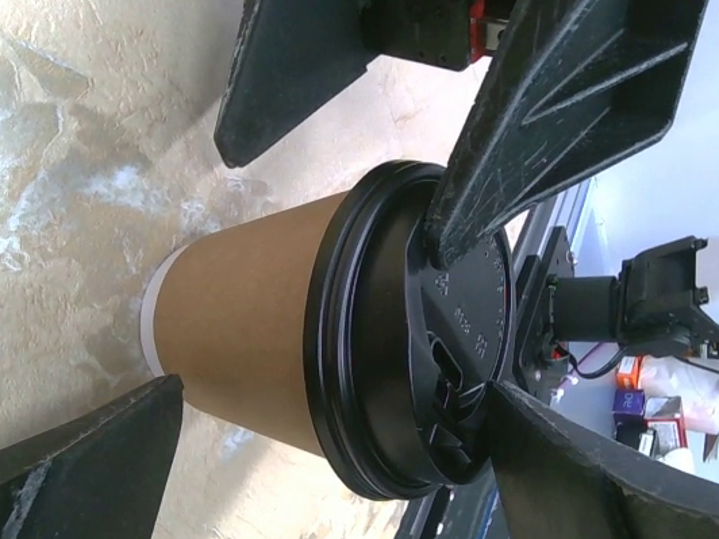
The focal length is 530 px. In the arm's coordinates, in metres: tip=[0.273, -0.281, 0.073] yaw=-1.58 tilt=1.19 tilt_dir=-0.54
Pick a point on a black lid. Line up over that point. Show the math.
Black lid: at (403, 337)
Going straight down, the gripper lands at: (330, 391)
Error right in the picture ≈ -0.023 m, ignoring height (the point only appears right of the landing spot because of the viewpoint)
Error up in the picture ≈ 0.014 m
Picture right, in the arm's axes = (cos(yaw), sin(yaw)) = (cos(-1.58), sin(-1.58)) = (-0.009, -1.000)
Picture up, in the arm's axes = (-sin(yaw), cos(yaw)) = (1.000, -0.009)
Move = error right × picture right + error up × picture up = -0.023 × (-0.009, -1.000) + 0.014 × (1.000, -0.009) = (0.014, 0.023) m
New position = tip + move = (0.273, -0.281) + (0.014, 0.023) = (0.287, -0.258) m
Distance to move = √(0.014² + 0.023²) = 0.027 m
Already lined up (within 0.02 m)? 0.027 ≥ 0.02, so no
